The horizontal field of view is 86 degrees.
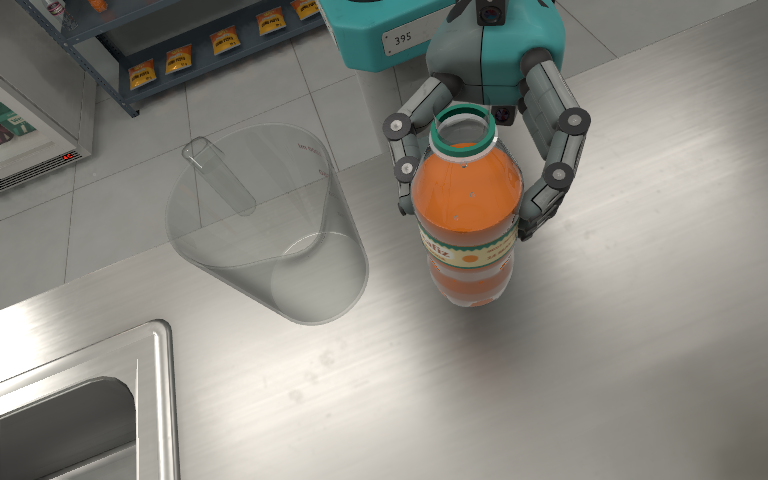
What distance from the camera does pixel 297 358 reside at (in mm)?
366

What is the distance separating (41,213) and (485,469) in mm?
2336

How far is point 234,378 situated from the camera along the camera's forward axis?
369 mm

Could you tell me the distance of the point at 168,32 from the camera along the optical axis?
2.235 meters

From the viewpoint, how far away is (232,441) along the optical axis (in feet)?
1.126

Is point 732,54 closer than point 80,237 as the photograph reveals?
Yes

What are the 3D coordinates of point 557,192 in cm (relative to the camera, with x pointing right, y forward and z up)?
(8.3, 19.9, 2.3)

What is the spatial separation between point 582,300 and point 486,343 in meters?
0.087

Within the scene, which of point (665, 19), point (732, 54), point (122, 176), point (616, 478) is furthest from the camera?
point (122, 176)

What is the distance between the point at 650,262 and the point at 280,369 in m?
0.328

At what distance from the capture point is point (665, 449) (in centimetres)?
28.2

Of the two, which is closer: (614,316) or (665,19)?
(614,316)

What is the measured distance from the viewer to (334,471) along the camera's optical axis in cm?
31.7

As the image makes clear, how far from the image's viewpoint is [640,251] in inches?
13.78

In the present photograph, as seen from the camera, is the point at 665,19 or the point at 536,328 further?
the point at 665,19

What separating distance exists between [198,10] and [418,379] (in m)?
2.501

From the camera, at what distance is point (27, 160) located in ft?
6.176

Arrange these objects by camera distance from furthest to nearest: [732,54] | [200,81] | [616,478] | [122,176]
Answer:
1. [200,81]
2. [122,176]
3. [732,54]
4. [616,478]

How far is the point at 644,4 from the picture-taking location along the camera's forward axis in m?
1.770

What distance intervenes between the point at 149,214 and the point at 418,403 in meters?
1.789

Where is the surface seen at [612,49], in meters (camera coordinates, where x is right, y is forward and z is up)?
(0.930, 1.684, 0.775)

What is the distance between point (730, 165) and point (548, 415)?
280 mm

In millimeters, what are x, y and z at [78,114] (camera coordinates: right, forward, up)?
(-1494, 2023, 614)
